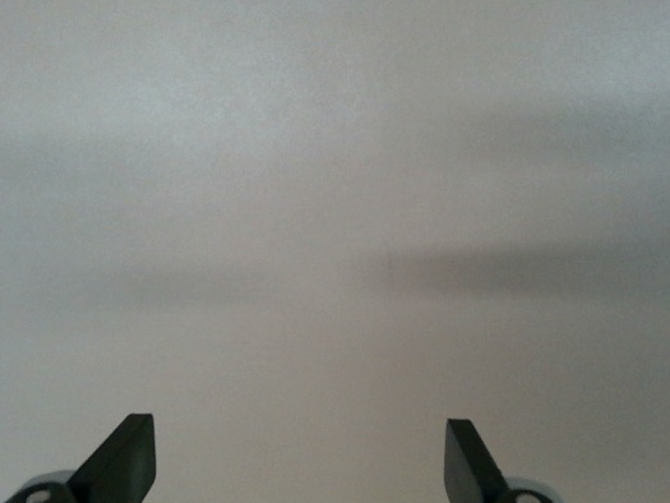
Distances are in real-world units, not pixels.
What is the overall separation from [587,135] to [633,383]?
6.86 inches

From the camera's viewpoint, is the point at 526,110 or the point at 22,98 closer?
the point at 526,110

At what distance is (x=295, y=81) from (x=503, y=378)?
250 mm

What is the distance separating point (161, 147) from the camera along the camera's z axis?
1.125ft

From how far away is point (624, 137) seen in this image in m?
0.30

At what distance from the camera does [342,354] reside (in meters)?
0.36

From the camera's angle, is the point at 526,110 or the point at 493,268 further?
the point at 493,268

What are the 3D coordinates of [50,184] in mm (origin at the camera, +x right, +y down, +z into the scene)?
(-209, -49, 360)

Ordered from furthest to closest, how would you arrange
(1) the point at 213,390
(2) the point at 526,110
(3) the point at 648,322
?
(1) the point at 213,390
(3) the point at 648,322
(2) the point at 526,110

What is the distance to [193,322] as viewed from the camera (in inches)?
14.66

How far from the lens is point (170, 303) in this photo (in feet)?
1.22

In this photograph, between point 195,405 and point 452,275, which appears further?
point 195,405

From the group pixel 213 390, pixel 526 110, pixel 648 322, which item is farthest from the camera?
pixel 213 390

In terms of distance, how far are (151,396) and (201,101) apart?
23.3 cm

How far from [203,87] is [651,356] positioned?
13.91 inches

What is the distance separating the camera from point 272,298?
0.36 metres

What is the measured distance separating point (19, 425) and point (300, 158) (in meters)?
0.34

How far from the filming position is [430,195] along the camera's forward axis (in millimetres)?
328

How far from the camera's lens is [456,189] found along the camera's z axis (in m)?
0.33

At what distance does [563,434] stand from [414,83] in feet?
0.88

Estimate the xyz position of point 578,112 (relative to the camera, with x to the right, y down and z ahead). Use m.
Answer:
(0.150, -0.085, 0.305)

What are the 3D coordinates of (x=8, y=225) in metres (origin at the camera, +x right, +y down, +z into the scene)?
(-0.249, -0.020, 0.373)

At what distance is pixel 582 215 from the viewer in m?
0.32
